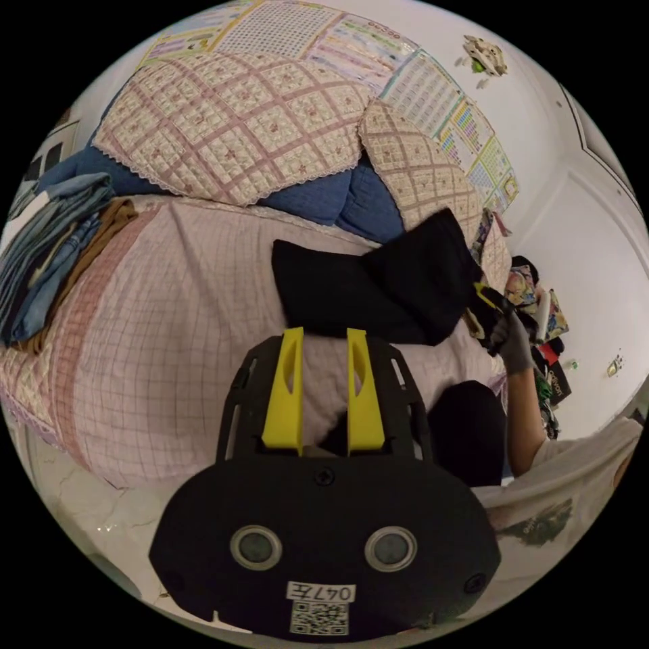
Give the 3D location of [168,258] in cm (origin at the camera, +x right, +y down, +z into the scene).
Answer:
(-51.7, -23.5, 46.9)

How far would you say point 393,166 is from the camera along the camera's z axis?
98.2 centimetres

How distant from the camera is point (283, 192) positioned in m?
0.862

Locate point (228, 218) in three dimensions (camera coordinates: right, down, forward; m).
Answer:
(-0.457, -0.526, 0.732)

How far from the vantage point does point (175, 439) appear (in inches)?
10.88

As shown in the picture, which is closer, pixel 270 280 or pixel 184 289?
pixel 184 289

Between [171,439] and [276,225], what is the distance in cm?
95.7

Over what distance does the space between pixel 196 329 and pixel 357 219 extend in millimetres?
1240

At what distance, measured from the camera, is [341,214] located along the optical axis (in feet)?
3.913

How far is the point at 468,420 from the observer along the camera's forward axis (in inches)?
21.06

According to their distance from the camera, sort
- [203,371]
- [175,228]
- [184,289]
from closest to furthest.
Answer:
1. [203,371]
2. [184,289]
3. [175,228]

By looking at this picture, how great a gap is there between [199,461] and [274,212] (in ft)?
3.771

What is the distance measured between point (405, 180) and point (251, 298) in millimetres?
1361

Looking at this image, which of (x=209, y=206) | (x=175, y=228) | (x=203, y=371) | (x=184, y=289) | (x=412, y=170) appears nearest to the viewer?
(x=203, y=371)

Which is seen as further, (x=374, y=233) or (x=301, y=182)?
(x=374, y=233)

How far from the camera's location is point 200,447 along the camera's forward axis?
0.294 meters

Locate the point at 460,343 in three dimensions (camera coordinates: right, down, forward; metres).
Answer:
(0.831, 0.082, 1.017)

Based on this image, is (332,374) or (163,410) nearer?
(163,410)

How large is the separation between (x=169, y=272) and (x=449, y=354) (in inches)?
49.40

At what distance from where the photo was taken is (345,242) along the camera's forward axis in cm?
107.6

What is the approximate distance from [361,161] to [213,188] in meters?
0.947

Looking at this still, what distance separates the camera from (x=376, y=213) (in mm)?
1173

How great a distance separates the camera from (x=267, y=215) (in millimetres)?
887
